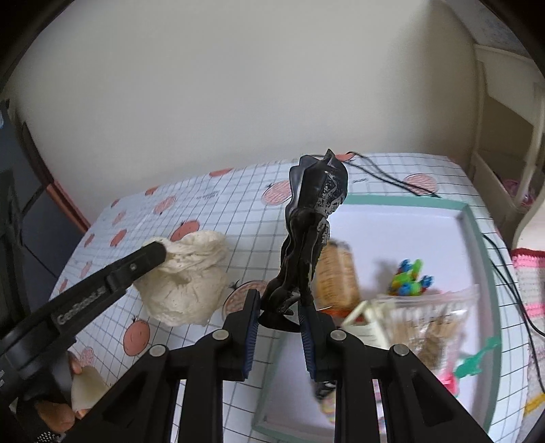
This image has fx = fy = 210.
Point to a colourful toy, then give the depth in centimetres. [411, 275], 16.6 cm
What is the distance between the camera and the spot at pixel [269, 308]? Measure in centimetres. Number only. 11.3
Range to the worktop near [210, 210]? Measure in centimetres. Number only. 40.3
